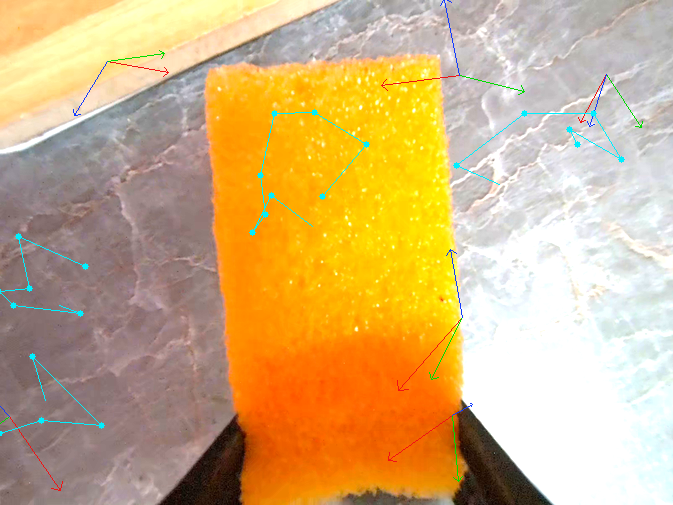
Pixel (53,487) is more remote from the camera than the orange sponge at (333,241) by 2.3 cm.
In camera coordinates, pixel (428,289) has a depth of 8.7 cm.
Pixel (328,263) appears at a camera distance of 8.6 cm.
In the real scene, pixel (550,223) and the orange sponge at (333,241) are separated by 7.6 cm, point to point.
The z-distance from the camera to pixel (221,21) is 9.4 cm.
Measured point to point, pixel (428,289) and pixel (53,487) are 14.9 cm apart.
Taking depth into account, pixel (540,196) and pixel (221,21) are 12.1 cm apart.
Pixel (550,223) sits 9.5 cm from the camera.
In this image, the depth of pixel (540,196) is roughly 9.5 cm.
